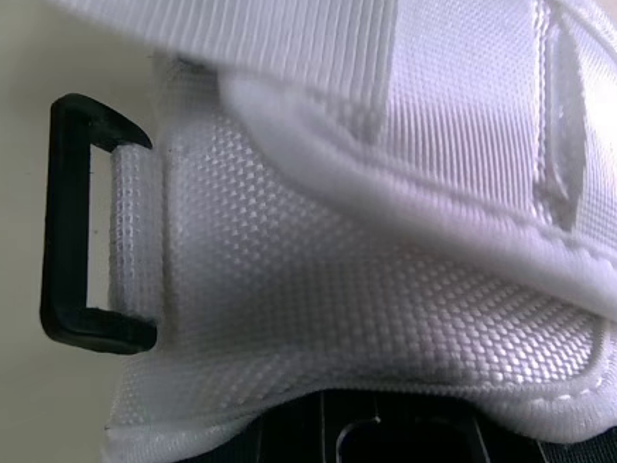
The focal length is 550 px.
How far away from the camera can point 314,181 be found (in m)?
0.062

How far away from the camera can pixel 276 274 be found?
65 millimetres

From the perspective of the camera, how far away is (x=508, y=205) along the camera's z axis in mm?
61

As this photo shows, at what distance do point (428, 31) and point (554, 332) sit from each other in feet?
0.126

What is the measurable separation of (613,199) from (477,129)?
0.065 feet

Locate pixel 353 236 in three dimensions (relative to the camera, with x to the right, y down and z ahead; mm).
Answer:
(5, 1, 63)

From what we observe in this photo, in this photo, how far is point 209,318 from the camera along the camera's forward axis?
2.68 inches

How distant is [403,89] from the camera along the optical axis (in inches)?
2.46

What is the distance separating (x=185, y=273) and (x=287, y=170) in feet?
0.063

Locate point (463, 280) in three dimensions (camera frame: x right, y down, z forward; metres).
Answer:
(0.017, 0.005, 0.061)

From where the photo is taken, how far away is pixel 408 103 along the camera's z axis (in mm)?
62

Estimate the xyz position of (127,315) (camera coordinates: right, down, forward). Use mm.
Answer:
(-23, 11, 70)

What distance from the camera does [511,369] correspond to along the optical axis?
0.060 metres

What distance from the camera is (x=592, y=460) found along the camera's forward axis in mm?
64

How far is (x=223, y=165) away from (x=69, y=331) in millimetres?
27

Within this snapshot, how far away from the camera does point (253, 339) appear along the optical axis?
0.215ft
